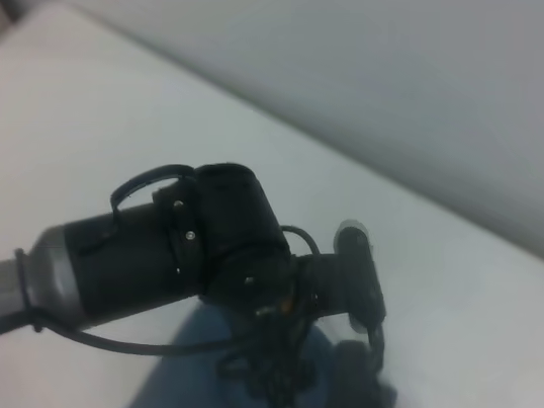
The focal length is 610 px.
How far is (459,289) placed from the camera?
2.299 feet

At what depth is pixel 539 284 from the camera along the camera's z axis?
69.2cm

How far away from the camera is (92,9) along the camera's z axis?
3.064 ft

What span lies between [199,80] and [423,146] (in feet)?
1.095

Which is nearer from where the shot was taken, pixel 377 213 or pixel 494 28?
pixel 494 28

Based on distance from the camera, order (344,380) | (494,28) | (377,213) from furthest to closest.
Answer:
(377,213), (494,28), (344,380)

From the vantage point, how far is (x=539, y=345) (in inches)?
25.75

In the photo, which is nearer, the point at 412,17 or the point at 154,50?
the point at 412,17

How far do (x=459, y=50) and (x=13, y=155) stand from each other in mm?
581

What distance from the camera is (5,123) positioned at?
868 millimetres

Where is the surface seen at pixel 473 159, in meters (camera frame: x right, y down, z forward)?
(0.231, -0.051, 0.704)

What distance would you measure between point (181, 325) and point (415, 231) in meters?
0.301

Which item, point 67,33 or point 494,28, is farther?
point 67,33

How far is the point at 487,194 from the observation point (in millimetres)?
740

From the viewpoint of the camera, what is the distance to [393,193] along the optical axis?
0.779m

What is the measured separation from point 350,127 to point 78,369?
1.423 feet

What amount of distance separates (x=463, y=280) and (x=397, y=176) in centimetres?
17.6

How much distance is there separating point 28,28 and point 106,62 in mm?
160

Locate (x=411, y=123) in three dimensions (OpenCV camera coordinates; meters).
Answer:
(0.162, -0.094, 0.718)

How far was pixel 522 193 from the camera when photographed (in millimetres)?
703

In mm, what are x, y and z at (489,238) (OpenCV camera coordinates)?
(260, 41, 730)

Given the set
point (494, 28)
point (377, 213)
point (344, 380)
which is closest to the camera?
point (344, 380)

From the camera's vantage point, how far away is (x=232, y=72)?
0.851 m
